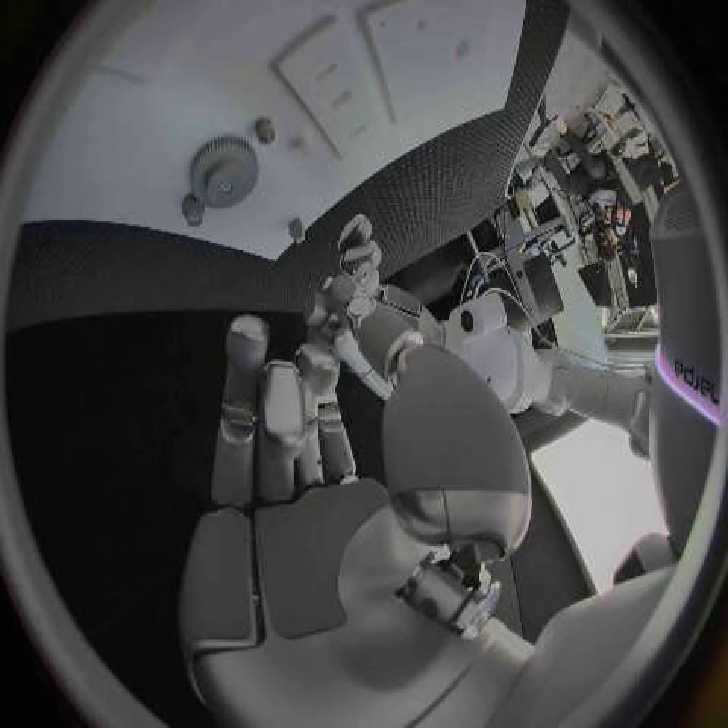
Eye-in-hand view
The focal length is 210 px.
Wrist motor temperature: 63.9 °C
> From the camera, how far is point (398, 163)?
22.1 centimeters
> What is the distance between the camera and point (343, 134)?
15.1 centimeters
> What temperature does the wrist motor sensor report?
The wrist motor sensor reports 63.9 °C.
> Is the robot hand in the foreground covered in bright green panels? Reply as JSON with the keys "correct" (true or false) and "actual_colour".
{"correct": false, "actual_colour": "grey"}
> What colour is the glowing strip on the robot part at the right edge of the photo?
The glowing strip is purple.
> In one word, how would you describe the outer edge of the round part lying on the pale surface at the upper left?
Toothed
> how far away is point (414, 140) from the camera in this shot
18.8 centimeters
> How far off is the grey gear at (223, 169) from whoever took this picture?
11.4 centimeters
